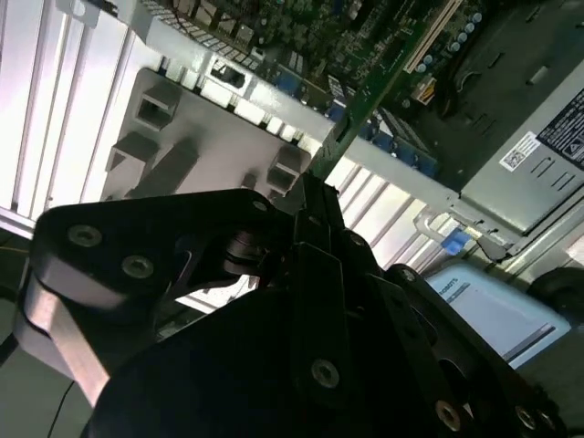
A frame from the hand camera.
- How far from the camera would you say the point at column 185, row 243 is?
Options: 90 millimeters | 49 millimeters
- 90 millimeters
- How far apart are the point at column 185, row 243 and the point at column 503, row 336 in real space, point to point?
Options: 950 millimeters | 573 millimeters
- 573 millimeters
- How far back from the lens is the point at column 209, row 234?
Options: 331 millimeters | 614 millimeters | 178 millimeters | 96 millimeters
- 96 millimeters
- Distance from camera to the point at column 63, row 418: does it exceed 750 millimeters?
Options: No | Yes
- Yes
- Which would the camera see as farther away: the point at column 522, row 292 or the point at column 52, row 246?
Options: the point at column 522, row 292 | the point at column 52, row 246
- the point at column 522, row 292
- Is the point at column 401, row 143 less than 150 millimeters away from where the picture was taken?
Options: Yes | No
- No
